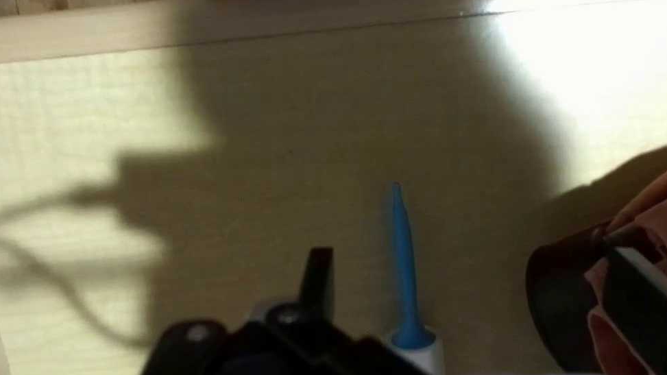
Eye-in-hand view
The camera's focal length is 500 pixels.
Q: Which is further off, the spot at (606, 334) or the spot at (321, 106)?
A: spot at (321, 106)
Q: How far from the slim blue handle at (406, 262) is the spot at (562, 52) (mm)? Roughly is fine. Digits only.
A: 137
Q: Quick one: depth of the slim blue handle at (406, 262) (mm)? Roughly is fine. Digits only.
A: 275
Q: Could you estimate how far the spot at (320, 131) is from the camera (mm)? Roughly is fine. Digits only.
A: 272
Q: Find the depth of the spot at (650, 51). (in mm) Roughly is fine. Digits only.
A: 248
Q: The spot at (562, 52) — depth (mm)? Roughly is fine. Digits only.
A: 252
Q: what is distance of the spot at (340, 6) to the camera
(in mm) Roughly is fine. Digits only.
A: 260
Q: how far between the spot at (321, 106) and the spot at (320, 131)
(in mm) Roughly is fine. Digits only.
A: 13
